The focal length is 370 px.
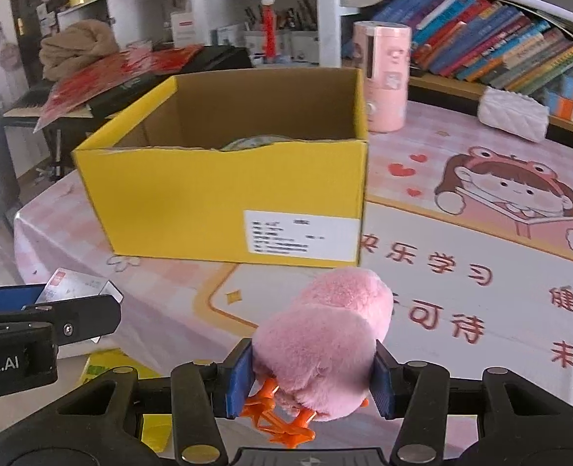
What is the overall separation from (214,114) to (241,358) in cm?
39.9

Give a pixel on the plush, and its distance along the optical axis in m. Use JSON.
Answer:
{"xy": [329, 349], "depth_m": 0.112}

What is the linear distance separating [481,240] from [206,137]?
14.05 inches

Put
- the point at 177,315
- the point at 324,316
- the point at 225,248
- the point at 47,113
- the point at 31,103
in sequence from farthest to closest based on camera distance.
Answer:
1. the point at 31,103
2. the point at 47,113
3. the point at 225,248
4. the point at 177,315
5. the point at 324,316

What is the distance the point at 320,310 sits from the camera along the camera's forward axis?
4.84 inches

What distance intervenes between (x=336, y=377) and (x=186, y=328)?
0.616ft

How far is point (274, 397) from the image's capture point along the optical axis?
11.7cm

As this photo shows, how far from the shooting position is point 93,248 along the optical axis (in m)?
0.351

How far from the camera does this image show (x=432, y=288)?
0.281 meters

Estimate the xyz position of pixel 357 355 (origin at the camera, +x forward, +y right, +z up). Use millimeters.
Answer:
(111, 22, -39)

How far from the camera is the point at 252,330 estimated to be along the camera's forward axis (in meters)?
0.262

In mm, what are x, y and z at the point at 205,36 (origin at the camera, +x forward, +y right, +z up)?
(898, -229, 546)

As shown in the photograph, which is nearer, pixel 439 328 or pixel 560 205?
pixel 439 328

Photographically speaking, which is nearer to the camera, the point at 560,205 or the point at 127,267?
the point at 127,267

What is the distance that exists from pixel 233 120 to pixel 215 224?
21.1 centimetres

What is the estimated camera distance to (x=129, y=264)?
328 millimetres

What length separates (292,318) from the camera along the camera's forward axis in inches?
4.84

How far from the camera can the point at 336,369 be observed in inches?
4.33
